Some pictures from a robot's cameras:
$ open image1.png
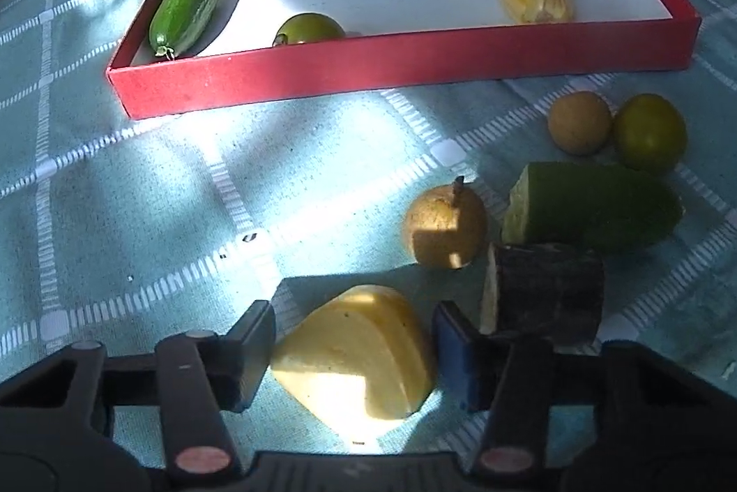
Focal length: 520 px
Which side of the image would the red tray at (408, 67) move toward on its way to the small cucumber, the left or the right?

Left

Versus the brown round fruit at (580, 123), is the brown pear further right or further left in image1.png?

Left

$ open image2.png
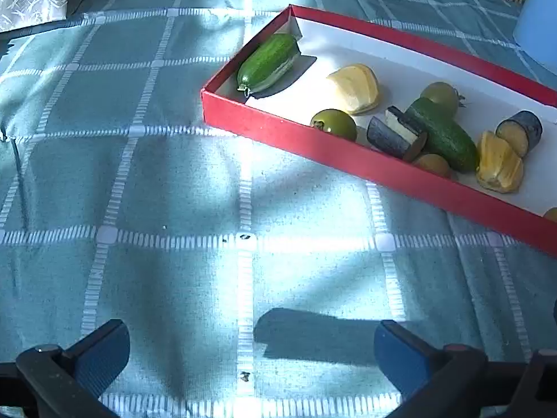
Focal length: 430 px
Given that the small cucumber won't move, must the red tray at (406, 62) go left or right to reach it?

Left

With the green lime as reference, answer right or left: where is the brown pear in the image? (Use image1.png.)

Left

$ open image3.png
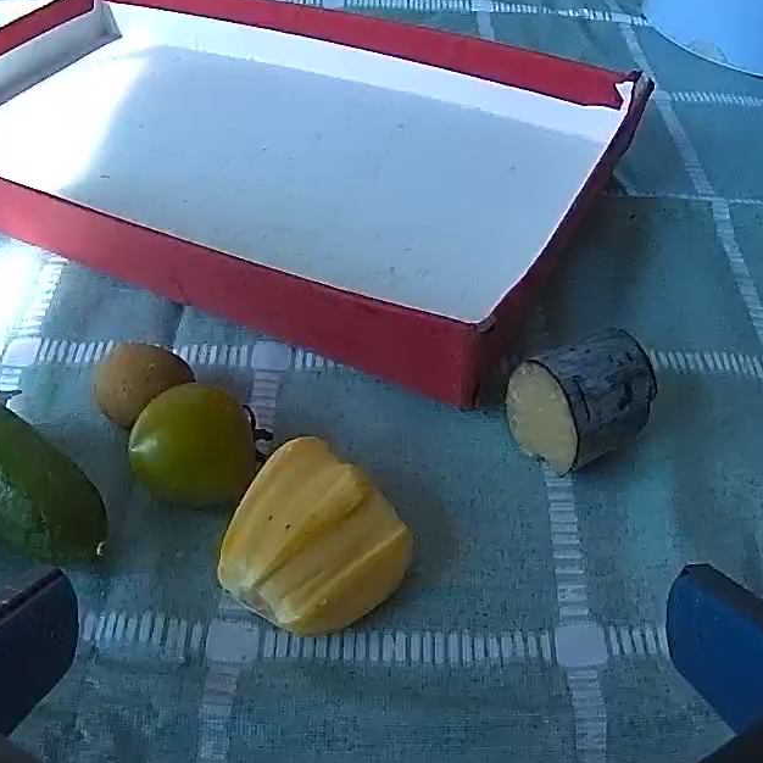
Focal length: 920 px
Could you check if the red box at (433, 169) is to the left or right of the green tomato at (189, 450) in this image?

Right

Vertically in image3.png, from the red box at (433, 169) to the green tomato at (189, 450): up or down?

Down

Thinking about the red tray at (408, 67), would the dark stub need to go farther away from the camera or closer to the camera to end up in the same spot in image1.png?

Farther

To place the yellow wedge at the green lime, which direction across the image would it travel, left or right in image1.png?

Right

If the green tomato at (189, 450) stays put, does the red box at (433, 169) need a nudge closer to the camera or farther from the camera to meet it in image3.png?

Closer

